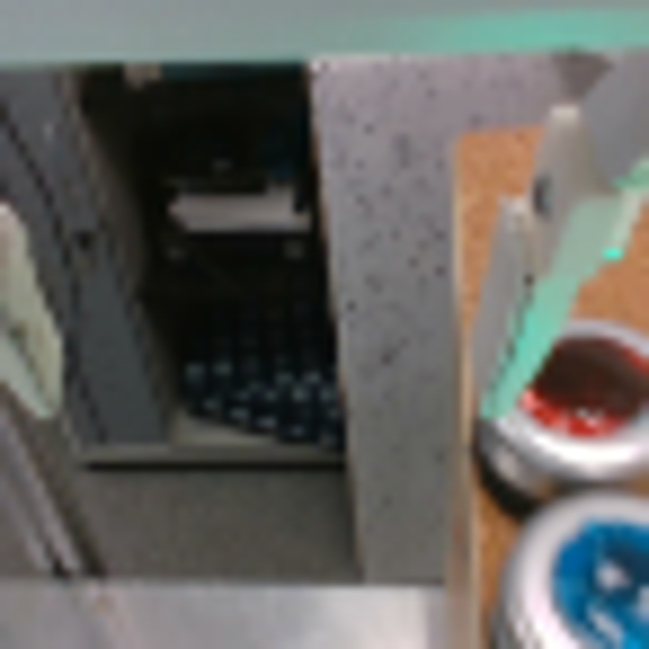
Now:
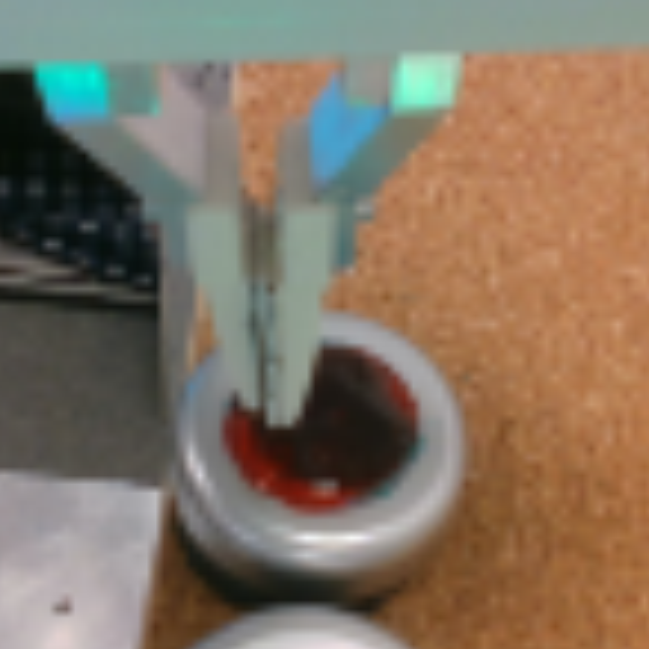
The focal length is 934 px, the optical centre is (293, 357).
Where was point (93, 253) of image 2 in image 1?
[277, 417]
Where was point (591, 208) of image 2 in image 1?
out of view
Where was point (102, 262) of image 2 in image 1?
[285, 424]
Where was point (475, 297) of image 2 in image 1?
out of view
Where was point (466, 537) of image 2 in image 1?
out of view
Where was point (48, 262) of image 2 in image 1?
[239, 432]
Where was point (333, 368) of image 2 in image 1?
[584, 351]
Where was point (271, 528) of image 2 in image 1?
[561, 453]
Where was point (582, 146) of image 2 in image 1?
out of view
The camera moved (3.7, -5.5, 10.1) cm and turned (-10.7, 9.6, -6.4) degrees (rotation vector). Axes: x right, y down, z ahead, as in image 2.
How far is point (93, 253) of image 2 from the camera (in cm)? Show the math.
Match in image 1: (277, 417)
Lens distortion: small
With the camera's turn undone = (277, 417) rotated by (10.7, -9.6, 6.4) degrees = (121, 230)
Parallax in x = 121 − 93 = 28 px
Pixels from centre = 121 − 293 = -172 px
Depth = (focal length × move right − pixels from centre × move ahead) / parallax = (934 × 3.7 − (-172) × 10.1) / 28 = (3455.8 − (-1737.2)) / 28 = 5193 / 28 = 185.5 cm
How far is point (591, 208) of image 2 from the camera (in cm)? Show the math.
Match in image 1: out of view, so can't triangulate
Depth by eye ≈ 30.6 cm
